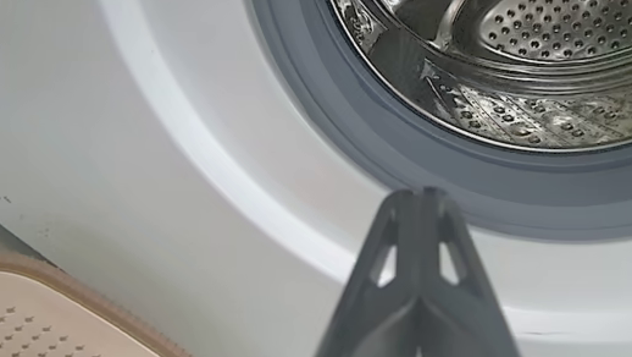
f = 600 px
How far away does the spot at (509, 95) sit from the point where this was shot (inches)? Around 27.4in.
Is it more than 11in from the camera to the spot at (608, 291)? yes
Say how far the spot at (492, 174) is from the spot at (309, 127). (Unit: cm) ~12.7cm
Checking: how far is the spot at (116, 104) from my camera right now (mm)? It's about 405mm away.
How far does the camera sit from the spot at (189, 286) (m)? Roughly 0.501m.
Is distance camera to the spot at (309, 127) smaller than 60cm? yes
